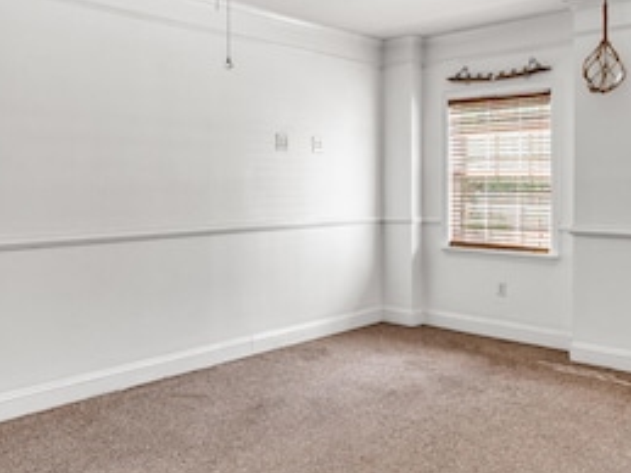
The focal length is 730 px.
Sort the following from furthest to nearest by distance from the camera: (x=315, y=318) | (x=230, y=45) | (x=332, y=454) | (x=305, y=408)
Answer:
(x=315, y=318) → (x=230, y=45) → (x=305, y=408) → (x=332, y=454)

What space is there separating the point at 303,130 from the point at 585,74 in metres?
1.99

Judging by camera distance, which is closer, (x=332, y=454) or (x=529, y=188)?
(x=332, y=454)

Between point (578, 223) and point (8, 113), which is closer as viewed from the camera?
point (8, 113)

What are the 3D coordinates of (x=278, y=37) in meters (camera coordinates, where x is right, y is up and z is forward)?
(-0.28, 1.45, 5.23)

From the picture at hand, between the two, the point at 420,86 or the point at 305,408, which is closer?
the point at 305,408

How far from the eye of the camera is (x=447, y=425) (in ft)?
12.7

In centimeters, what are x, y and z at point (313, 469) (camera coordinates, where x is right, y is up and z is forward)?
(-2, -102, 329)

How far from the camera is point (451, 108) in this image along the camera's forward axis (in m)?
6.04

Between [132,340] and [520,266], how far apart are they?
300 cm

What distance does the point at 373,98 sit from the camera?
6.18 m

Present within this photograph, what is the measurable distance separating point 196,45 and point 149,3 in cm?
43

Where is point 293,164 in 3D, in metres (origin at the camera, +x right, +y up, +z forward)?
(-0.18, 0.54, 5.42)

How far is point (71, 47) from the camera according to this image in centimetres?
393

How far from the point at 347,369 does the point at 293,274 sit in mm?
920

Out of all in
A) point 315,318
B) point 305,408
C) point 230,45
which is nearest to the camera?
point 305,408

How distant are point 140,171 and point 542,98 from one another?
304cm

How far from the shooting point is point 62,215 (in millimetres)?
3962

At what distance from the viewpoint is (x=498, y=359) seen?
5.18 metres

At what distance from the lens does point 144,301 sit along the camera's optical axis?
14.6 ft

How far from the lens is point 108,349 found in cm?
426

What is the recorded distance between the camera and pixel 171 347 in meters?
4.61

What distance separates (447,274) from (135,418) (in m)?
3.11
